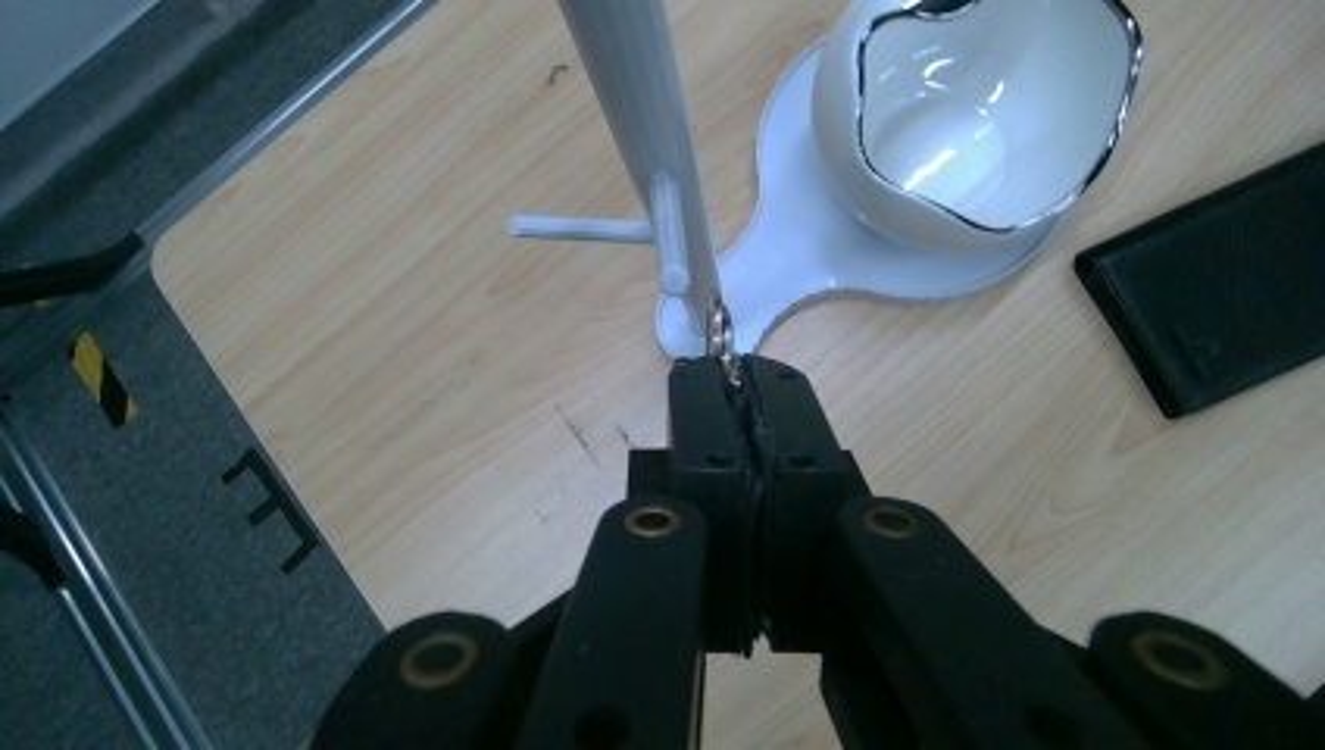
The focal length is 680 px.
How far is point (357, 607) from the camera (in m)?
1.02
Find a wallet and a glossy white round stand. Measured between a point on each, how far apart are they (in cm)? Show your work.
Wallet: pixel (1201, 282), depth ≈ 32.7 cm
Glossy white round stand: pixel (807, 257), depth ≈ 35.9 cm
Gap across the image ≈ 18.6 cm
Depth gap = 35.9 − 32.7 = 3.2 cm
Straight-line distance = √(gap across the image² + depth gap²) = √(18.6² + 3.2²) = 18.9 cm
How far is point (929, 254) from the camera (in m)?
0.35
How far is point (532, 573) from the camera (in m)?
0.36
